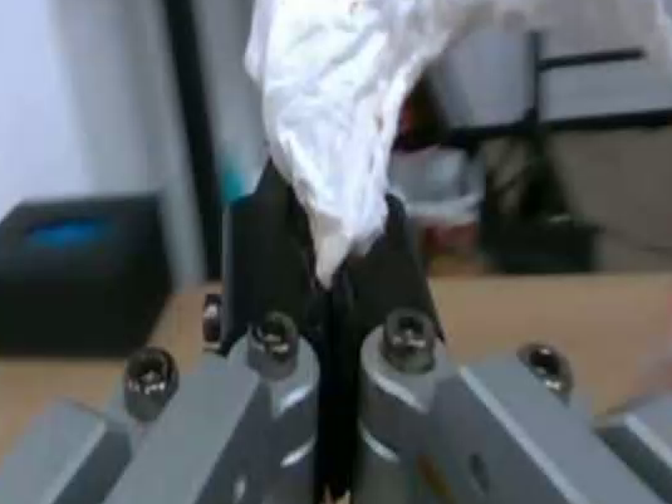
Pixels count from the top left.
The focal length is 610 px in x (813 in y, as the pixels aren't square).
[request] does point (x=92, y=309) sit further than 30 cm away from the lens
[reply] Yes.
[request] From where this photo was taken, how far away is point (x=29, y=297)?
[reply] 60.4 cm.
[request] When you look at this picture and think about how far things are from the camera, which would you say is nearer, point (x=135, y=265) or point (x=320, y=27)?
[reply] Point (x=320, y=27).
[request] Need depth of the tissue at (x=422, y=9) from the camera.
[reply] 12.0 cm.
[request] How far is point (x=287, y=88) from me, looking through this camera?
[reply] 11.7 cm.
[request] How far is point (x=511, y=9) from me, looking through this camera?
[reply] 12.4 cm.
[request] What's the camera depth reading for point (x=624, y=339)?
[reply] 59.7 cm.
